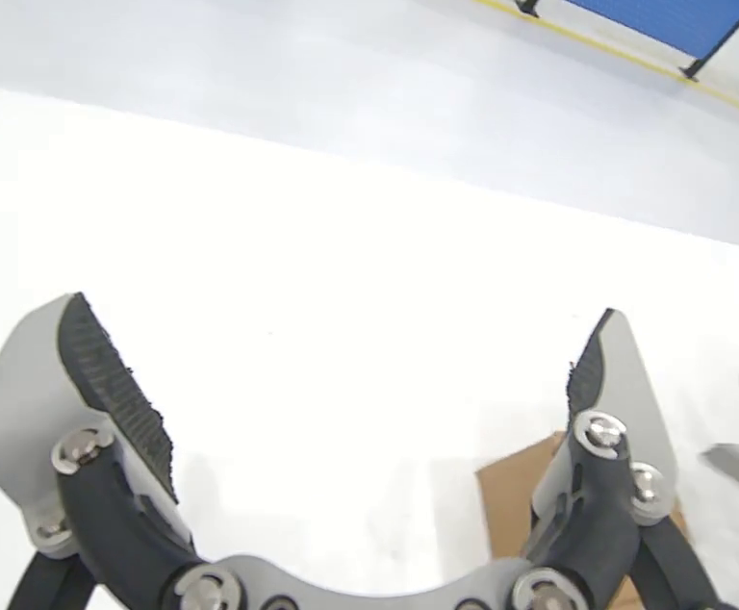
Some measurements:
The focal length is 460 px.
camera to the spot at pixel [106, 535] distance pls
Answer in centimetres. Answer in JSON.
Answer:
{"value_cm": 6.3}
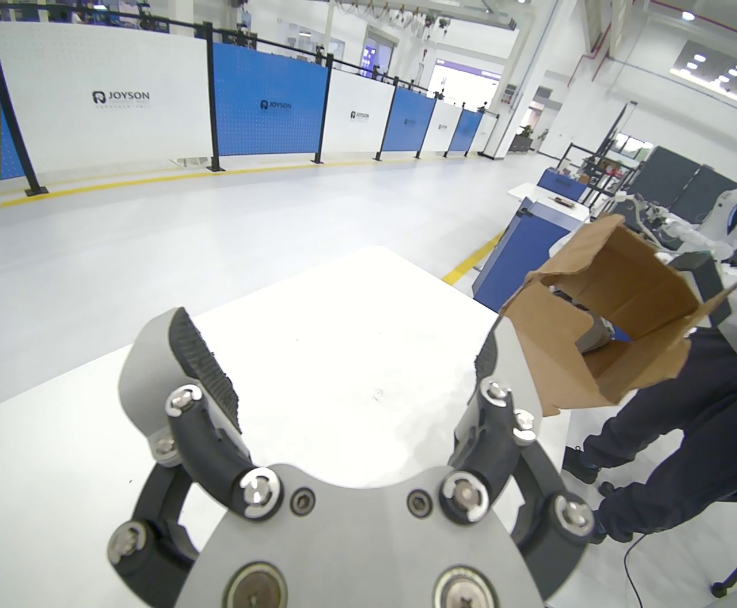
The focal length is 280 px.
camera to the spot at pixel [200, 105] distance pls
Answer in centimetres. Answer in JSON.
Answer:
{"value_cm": 219.2}
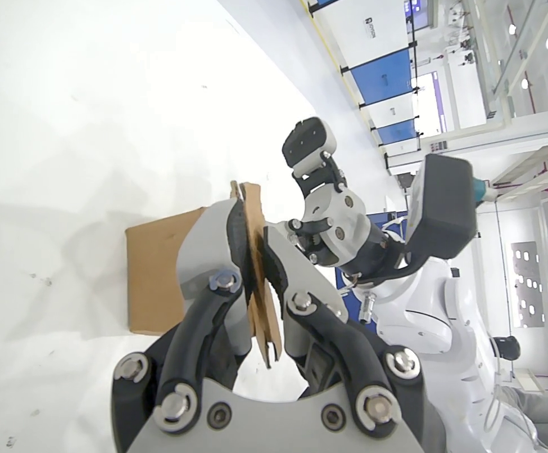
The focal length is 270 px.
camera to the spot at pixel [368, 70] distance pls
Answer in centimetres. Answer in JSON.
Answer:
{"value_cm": 407.6}
